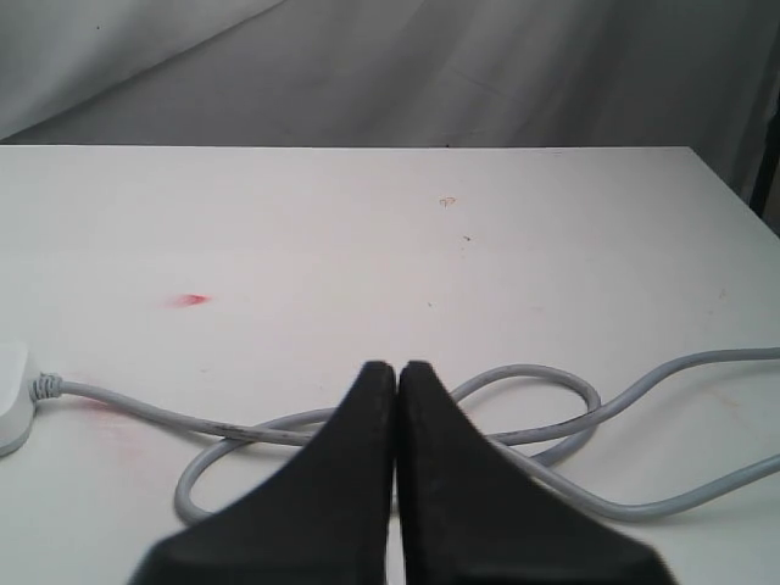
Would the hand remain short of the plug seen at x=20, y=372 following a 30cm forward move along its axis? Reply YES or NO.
NO.
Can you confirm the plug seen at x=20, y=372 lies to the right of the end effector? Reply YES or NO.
NO.
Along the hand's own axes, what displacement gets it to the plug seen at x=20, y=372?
Left: 20.9cm, down: 10.6cm, forward: 20.5cm.
